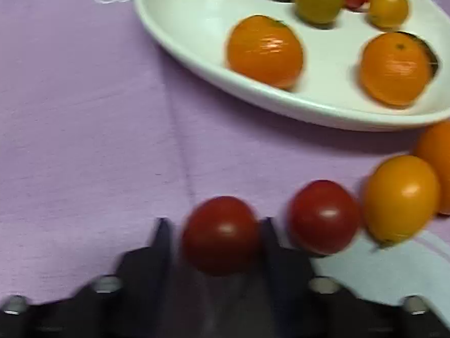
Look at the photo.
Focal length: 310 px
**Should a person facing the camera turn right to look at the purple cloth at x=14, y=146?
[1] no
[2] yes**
[2] yes

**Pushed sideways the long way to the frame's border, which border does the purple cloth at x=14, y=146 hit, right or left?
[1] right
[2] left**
[1] right

